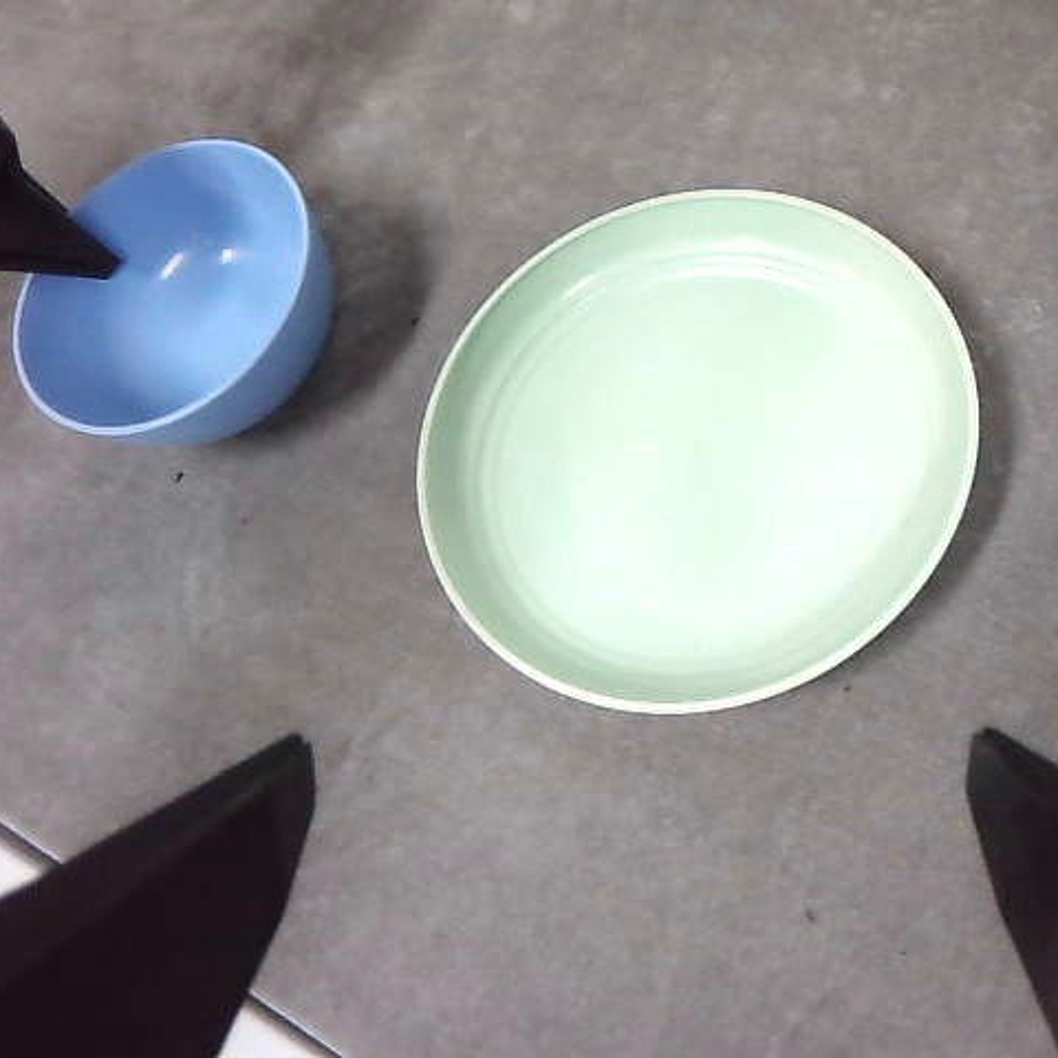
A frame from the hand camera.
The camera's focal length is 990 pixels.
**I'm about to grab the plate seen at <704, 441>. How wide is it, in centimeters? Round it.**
~20 centimeters.

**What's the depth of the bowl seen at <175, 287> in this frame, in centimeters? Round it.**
~45 centimeters.

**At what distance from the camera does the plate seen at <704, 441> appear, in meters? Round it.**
~0.37 meters.

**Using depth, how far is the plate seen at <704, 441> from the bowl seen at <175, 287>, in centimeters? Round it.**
~26 centimeters.

